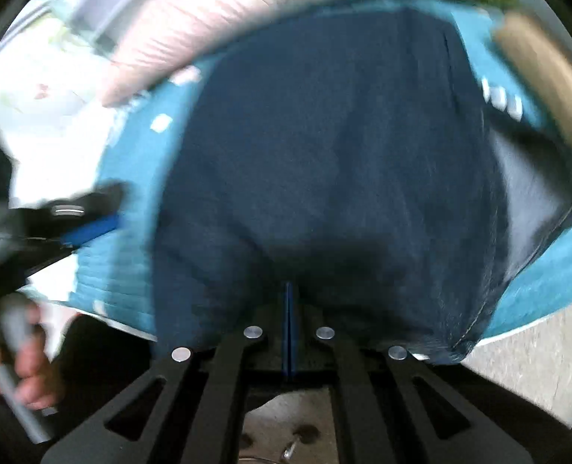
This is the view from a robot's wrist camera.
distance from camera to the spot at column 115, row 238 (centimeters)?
about 26.6 cm
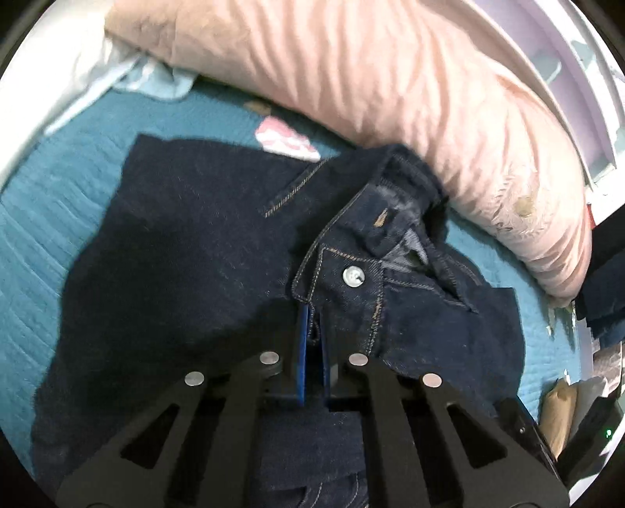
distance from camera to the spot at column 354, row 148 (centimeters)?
about 27.3 cm
